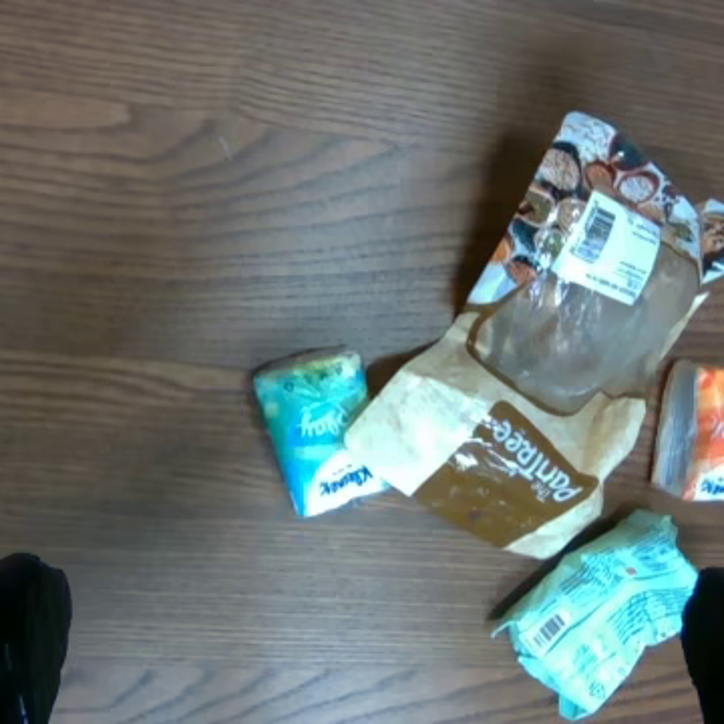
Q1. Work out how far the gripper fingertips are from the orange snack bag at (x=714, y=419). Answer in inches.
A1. 12.5 in

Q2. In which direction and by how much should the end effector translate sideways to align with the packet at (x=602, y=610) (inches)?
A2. 5.0 in right

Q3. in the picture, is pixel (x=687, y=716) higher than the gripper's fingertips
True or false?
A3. false

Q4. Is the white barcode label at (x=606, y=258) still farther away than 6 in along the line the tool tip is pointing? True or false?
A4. true

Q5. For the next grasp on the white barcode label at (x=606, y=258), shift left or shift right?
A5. right

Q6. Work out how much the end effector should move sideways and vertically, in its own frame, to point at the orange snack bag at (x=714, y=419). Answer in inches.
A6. 7.3 in right / 4.3 in down

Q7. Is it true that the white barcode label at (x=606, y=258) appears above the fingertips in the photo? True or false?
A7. true

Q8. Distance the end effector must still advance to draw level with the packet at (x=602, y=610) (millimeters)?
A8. 193 mm

